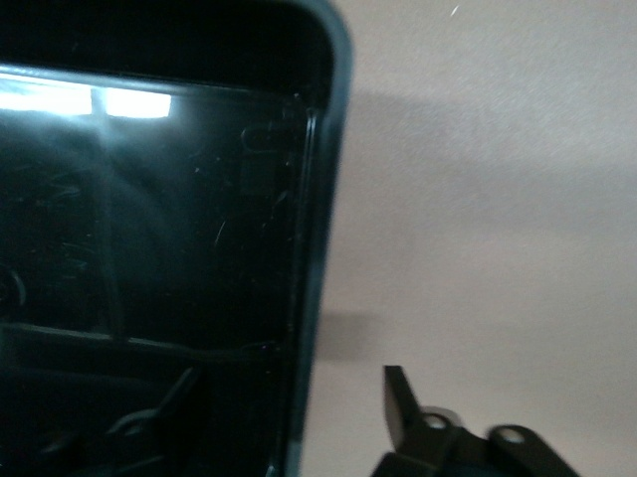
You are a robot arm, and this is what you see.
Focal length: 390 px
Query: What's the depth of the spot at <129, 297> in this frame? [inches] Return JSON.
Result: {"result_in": 7.3}
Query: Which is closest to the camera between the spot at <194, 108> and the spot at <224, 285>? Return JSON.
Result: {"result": "spot at <194, 108>"}
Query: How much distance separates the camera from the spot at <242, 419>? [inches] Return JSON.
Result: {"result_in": 8.1}
